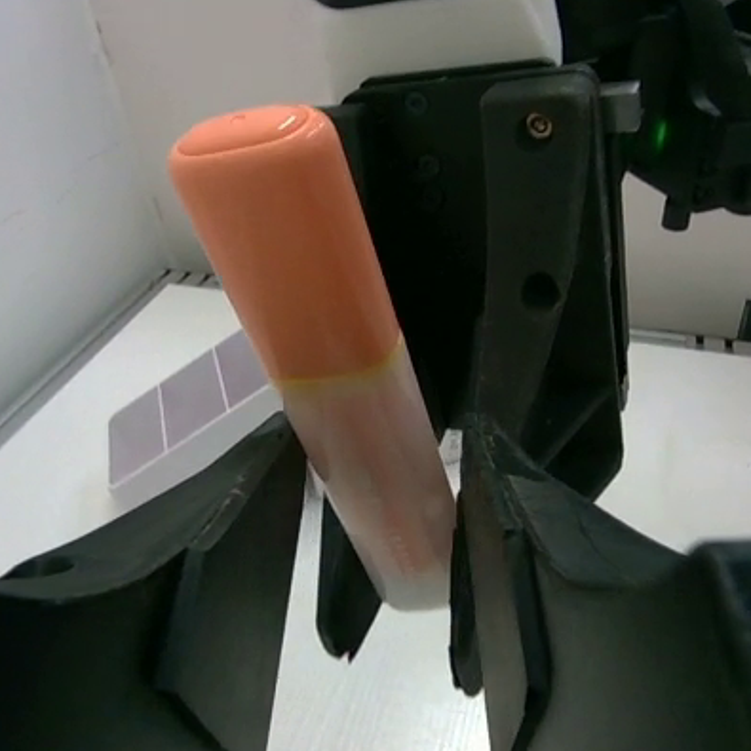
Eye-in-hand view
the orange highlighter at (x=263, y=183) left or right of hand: left
